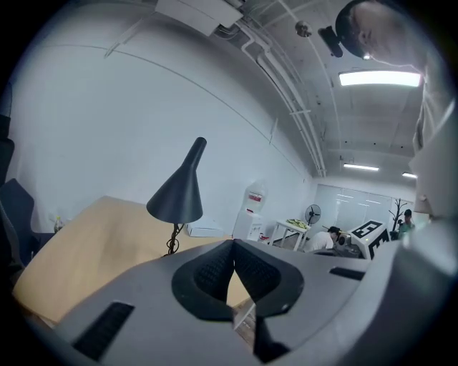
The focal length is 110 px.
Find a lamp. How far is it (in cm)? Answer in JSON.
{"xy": [177, 199], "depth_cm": 22.7}
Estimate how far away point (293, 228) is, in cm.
169.1
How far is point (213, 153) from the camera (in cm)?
122.4
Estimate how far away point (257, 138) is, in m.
1.64
